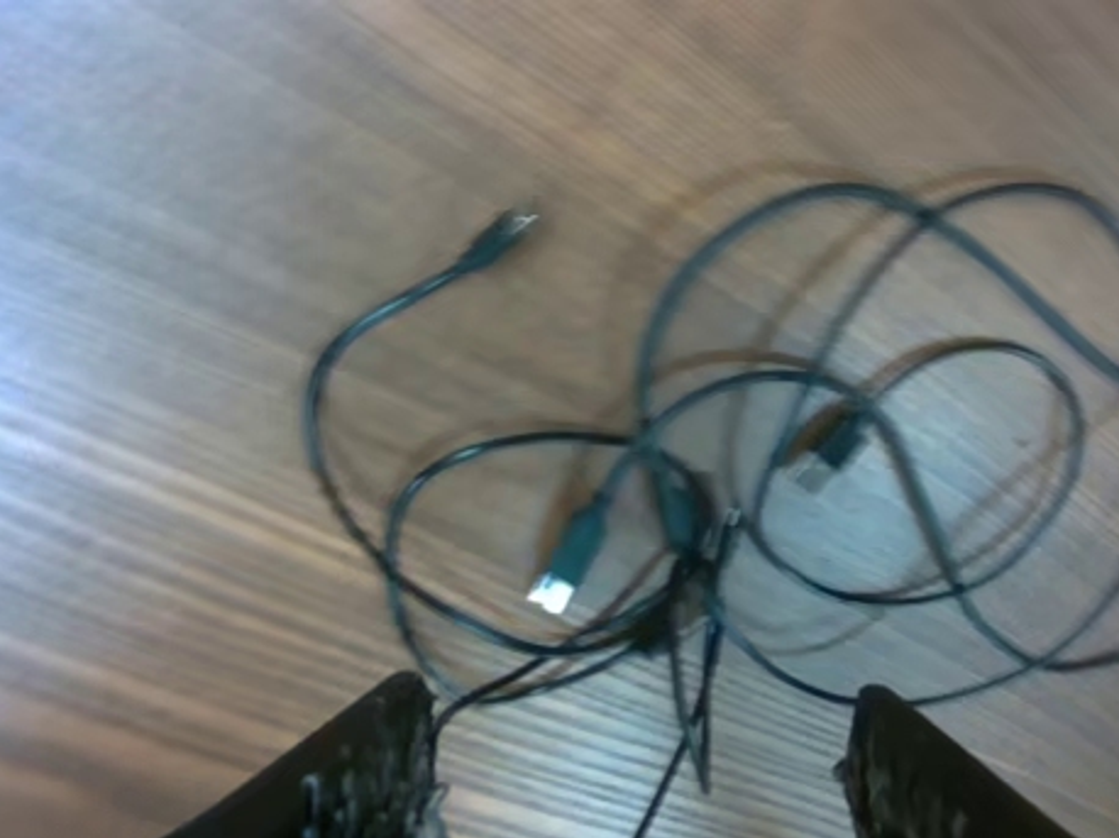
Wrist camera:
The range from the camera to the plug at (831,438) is 29.0 cm.
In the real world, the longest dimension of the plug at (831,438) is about 3.4 cm.
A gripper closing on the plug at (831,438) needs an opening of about 2.2 cm.
